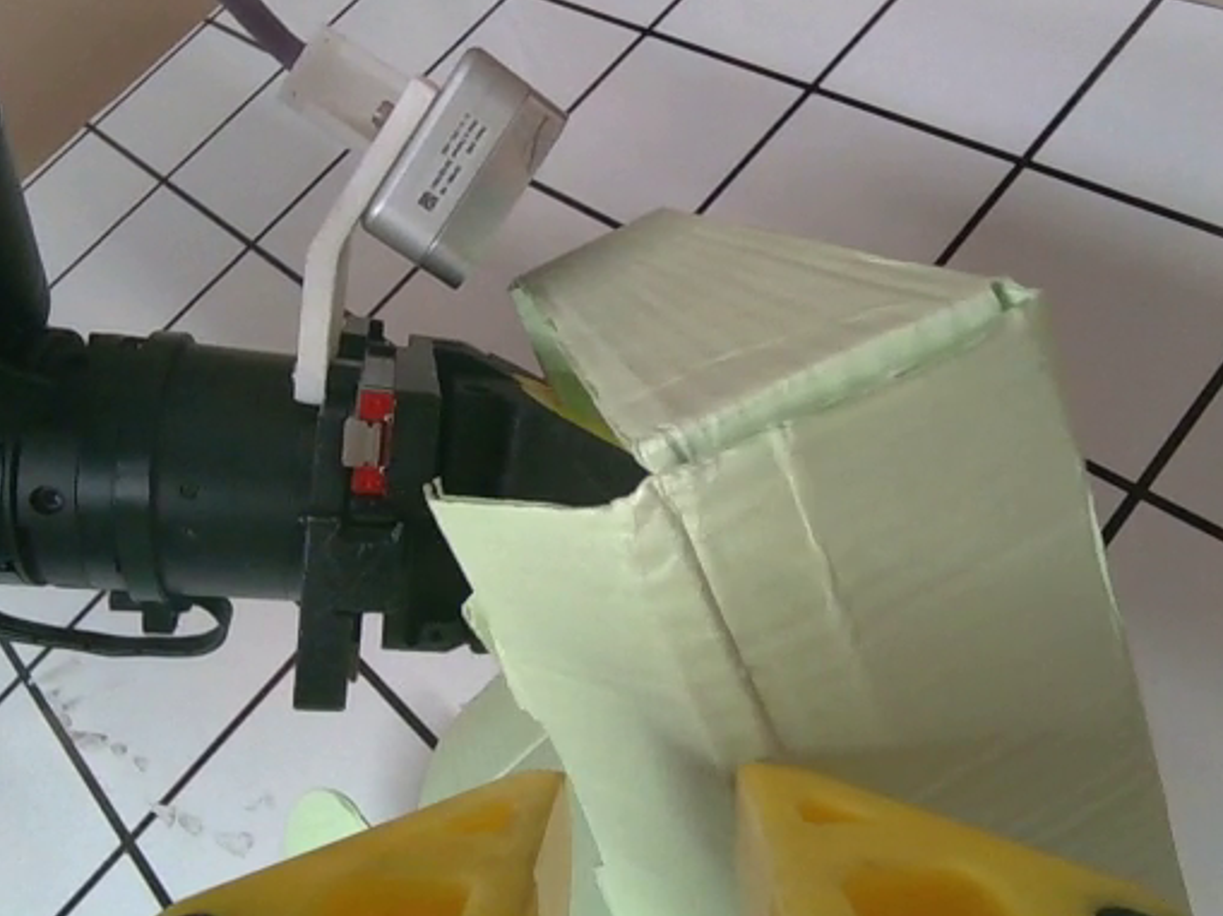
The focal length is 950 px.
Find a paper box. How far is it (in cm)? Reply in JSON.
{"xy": [846, 583], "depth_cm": 9.1}
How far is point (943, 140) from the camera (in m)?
0.375
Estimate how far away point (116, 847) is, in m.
0.337
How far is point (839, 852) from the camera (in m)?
0.072
